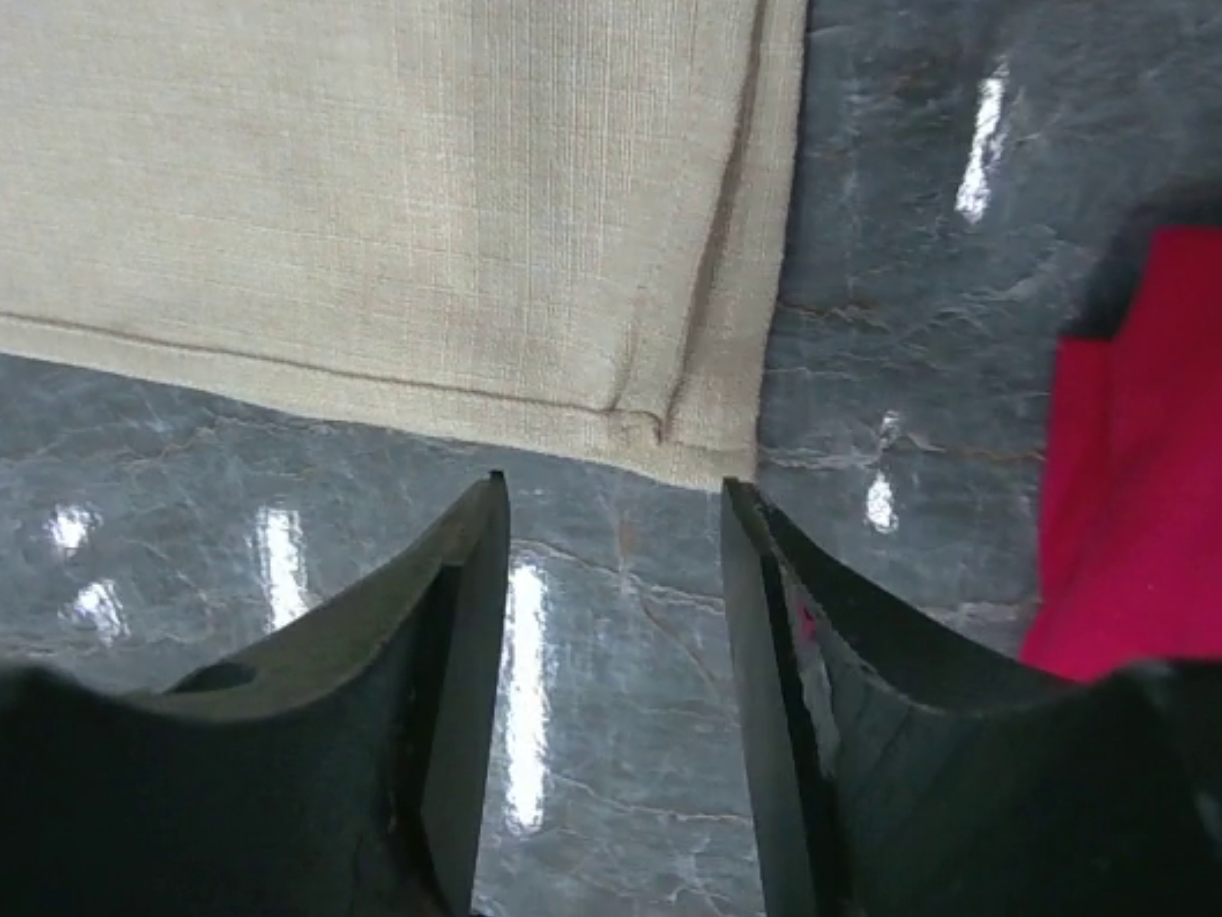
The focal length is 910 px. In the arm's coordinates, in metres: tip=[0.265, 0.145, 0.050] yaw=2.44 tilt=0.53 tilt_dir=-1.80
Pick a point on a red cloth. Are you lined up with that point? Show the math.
Red cloth: pixel (1209, 453)
Spot straight below the gripper: (663, 406)
Error right in the picture ~ 0.088 m
Error up in the picture ~ 0.013 m (as if seen from straight overhead; perspective puts the point's pixel below the landing spot)
Picture right, in the arm's axes = (cos(yaw), sin(yaw)) = (cos(2.44), sin(2.44)) = (-0.764, 0.645)
Picture up, in the arm's axes = (-sin(yaw), cos(yaw)) = (-0.645, -0.764)
Move = error right * picture right + error up * picture up = 0.088 * (-0.764, 0.645) + 0.013 * (-0.645, -0.764) = (-0.076, 0.047) m
Goal = tip + move = (0.265, 0.145) + (-0.076, 0.047) = (0.189, 0.192) m
Distance to move = sqrt((-0.076)**2 + 0.047**2) = 0.089 m
Lined up (within 0.02 m)? 0.089 >= 0.02, so no
